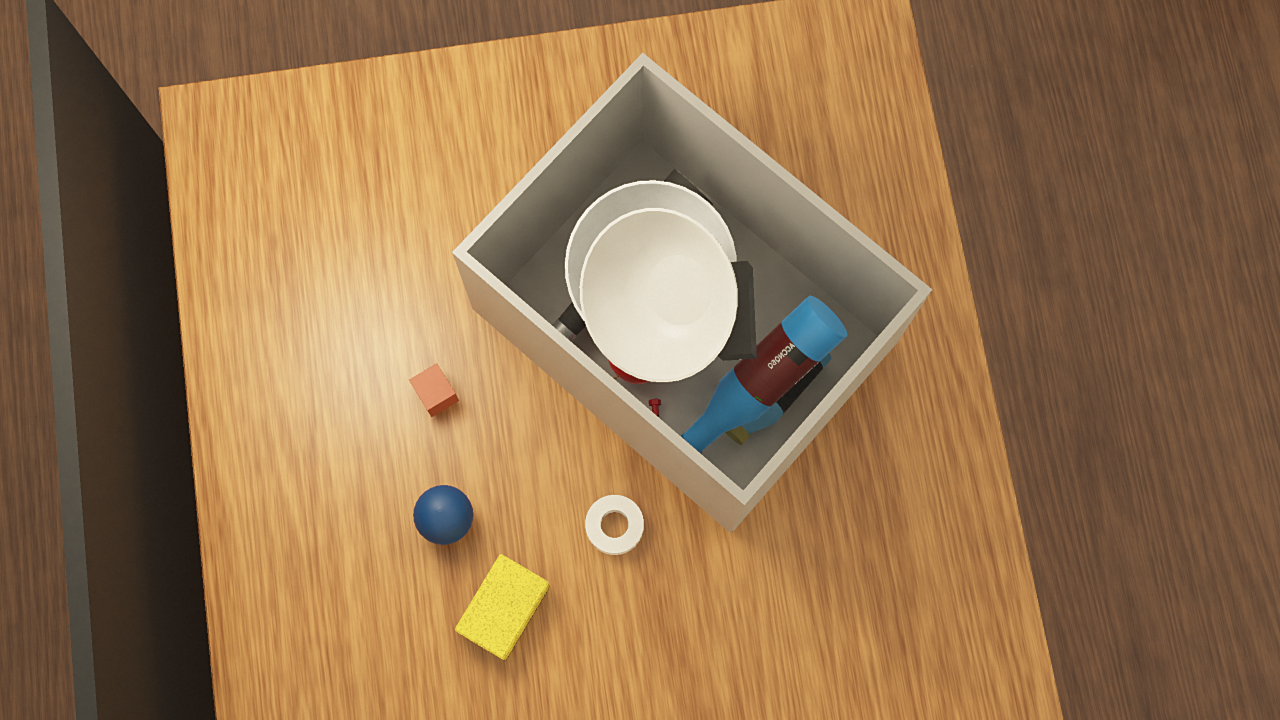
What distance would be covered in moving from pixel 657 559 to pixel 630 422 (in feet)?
0.632

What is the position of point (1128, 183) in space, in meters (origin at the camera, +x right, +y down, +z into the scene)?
(0.843, -0.305, 2.735)

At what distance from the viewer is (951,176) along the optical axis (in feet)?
8.978

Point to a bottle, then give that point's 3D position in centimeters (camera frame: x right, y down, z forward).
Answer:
(769, 371), at (14.0, 1.2, 170.9)

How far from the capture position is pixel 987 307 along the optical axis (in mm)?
2681

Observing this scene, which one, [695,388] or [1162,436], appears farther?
[1162,436]

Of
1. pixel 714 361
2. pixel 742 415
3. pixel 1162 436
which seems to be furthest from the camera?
pixel 1162 436

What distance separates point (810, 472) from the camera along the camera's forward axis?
181.8cm

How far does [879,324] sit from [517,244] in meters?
0.423

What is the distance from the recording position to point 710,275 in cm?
166.1

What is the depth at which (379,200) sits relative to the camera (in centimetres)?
189.3

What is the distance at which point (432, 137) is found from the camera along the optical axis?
1.913 m

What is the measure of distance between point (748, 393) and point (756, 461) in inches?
4.99

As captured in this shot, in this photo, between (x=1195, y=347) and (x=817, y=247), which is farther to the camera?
(x=1195, y=347)

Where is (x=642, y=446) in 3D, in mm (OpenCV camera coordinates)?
(3, 96, 1760)

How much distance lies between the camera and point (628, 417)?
167.3 centimetres

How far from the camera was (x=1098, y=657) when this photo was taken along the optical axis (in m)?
2.544

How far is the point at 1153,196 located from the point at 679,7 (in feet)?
2.911
